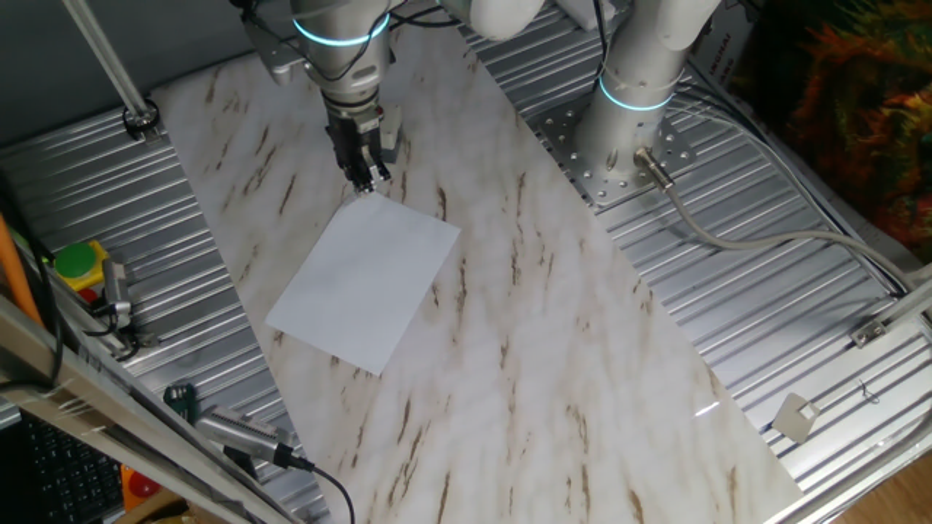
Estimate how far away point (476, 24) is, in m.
0.650
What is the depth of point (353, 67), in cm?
71.5
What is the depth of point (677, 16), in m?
0.904
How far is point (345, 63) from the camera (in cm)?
70.8
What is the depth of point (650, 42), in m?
0.968
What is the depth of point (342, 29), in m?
0.668
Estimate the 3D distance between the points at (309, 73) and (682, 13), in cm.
50.5
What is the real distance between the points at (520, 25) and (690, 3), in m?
0.345
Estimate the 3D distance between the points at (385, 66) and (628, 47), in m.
0.427
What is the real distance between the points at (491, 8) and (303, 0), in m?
0.182
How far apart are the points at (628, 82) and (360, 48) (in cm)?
50.3
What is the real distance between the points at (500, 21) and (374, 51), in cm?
14.8
